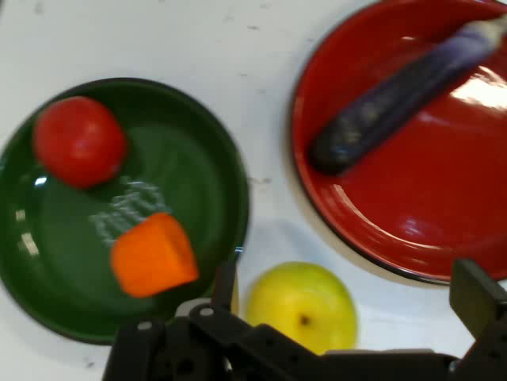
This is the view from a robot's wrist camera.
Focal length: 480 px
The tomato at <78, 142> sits 37.3 centimeters from the camera.
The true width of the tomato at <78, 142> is 6.9 centimeters.
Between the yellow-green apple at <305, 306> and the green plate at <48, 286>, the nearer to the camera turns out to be the yellow-green apple.
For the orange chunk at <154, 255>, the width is 6.5 centimeters.
